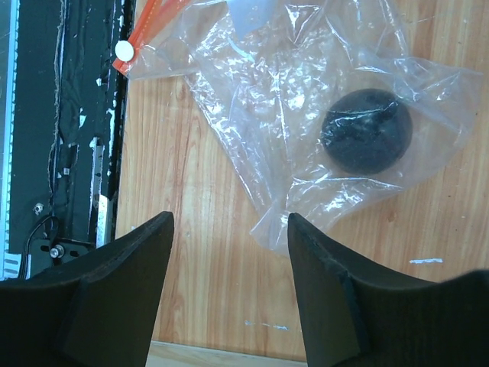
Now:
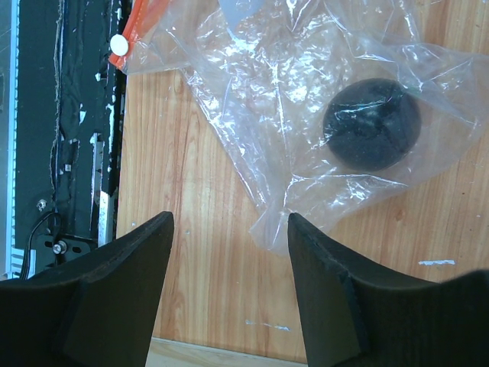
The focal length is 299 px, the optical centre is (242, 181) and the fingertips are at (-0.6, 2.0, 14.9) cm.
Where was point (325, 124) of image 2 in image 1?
[325, 130]
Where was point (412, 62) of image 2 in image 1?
[405, 74]
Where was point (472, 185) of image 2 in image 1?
[457, 188]
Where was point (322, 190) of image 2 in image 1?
[319, 193]
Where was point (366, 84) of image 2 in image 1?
[363, 93]
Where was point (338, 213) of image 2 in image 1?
[334, 215]
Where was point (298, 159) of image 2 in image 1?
[297, 163]
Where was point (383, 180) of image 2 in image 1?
[380, 182]
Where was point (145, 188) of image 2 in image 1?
[145, 192]
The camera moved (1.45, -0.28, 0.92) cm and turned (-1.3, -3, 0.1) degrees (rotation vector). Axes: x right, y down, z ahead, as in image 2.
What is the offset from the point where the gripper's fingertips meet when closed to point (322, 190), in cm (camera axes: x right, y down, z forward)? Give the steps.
In image 1: (319, 193)
Lens distortion: small
Without the rotation = (319, 193) rotated by (1.3, 3, -0.1) degrees = (336, 186)
Disparity in x = 336 - 322 = 14 px
Pixels from centre = 336 - 242 = 94 px
Depth = (focal length * move right - pixels from centre * move ahead) / disparity = (299 * 1.45 - 94 * 0.92) / 14 = (433.55 - 86.48) / 14 = 347.07 / 14 = 24.8 cm
Right of the camera = (x - centre x) * depth / focal length = (322 - 242) * 24.8 / 299 = 6.6 cm
Down from the camera = (y - centre y) * depth / focal length = (190 - 181) * 24.8 / 299 = 0.7 cm
From the fingertips = (right, down, depth) - fingertips = (6.6, 0.7, 24.8) - (-0.6, 2.0, 14.9) = (7.2, -1.3, 9.9) cm
Is that point where the fingertips would close? no
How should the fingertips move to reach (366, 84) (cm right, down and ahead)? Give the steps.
In image 1: (363, 93)
Lens distortion: small
Without the rotation = (363, 93) rotated by (1.3, 3, -0.1) degrees = (382, 83)
Disparity in x = 382 - 366 = 16 px
Pixels from centre = 382 - 242 = 140 px
Depth = (focal length * move right - pixels from centre * move ahead) / disparity = (299 * 1.45 - 140 * 0.92) / 16 = (433.55 - 128.8) / 16 = 304.75 / 16 = 19.0 cm
Right of the camera = (x - centre x) * depth / focal length = (366 - 242) * 19.0 / 299 = 7.9 cm
Down from the camera = (y - centre y) * depth / focal length = (84 - 181) * 19.0 / 299 = -6.2 cm
From the fingertips = (right, down, depth) - fingertips = (7.9, -6.2, 19.0) - (-0.6, 2.0, 14.9) = (8.5, -8.2, 4.1) cm
Is that point where the fingertips would close? no
